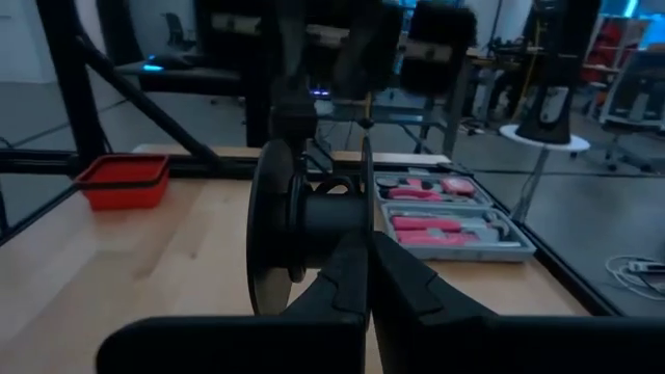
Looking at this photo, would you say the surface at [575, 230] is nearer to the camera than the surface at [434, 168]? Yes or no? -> no
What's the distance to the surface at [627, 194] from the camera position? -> 2.68 m
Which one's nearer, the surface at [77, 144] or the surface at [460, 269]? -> the surface at [460, 269]
